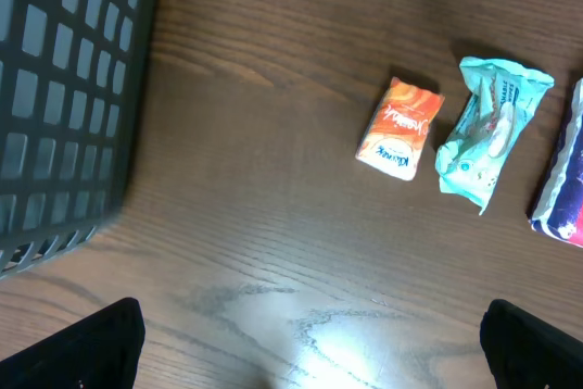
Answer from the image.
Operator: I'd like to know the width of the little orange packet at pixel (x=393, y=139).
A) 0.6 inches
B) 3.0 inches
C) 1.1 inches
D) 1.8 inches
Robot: D
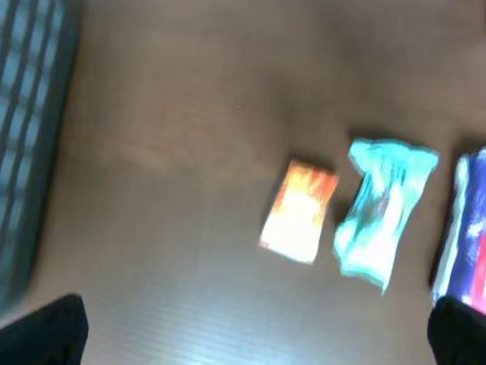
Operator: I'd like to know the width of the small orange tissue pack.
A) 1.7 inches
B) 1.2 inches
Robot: A
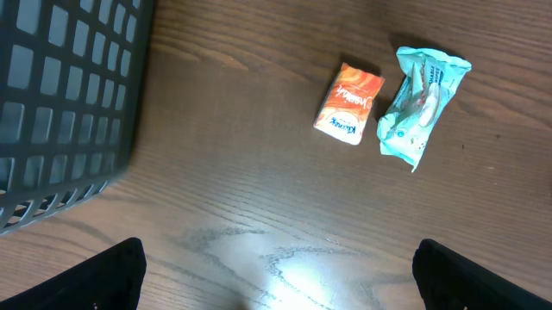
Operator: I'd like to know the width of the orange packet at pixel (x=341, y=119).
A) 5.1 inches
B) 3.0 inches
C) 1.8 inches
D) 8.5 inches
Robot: C
